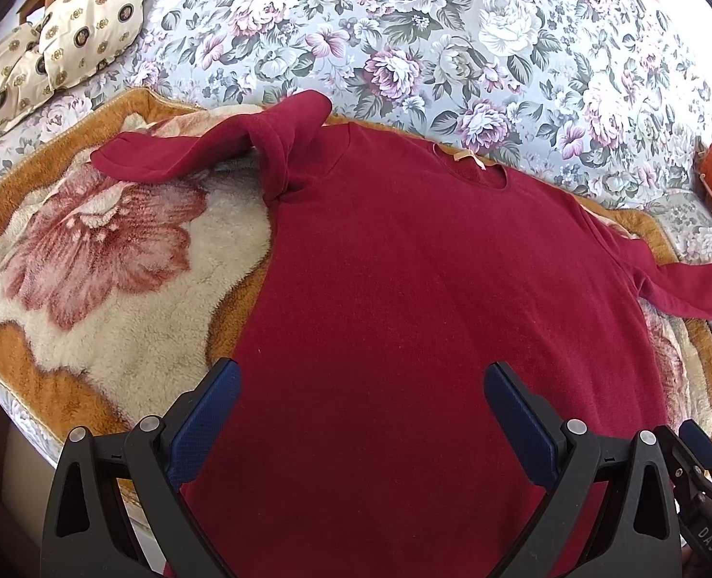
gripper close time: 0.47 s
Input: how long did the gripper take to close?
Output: 0.47 s
Input: How far into the scene is the surface at (568, 441), counting from the camera?
Output: About 2.3 inches.
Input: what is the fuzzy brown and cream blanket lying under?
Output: It's under the red garment that's spread out on top of it.
Input: What's the as-the-crow-flies distance from the floral bedspread at (463, 41) to the surface at (527, 154)?
Output: 8.0 inches
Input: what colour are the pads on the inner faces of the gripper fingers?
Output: dark blue
Input: is the camera less than 7 inches away from the surface at (527, 154)
Output: No
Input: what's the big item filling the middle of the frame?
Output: a dark red long-sleeved top
Input: Is the floral bedspread at (463, 41) more than 6 inches from where the picture was taken?
Output: Yes
